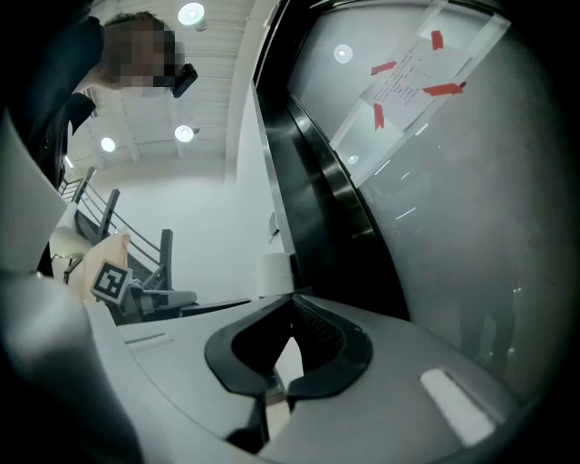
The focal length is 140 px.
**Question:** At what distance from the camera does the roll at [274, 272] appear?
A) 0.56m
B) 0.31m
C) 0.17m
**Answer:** B

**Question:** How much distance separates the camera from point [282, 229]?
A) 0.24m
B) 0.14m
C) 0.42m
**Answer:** C

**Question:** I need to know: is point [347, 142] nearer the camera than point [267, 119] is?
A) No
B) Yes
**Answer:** B

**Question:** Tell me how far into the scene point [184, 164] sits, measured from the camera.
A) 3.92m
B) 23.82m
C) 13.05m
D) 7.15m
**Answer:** A

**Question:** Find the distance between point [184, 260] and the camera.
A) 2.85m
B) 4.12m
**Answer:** A

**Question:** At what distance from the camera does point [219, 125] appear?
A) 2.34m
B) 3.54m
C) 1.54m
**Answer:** B

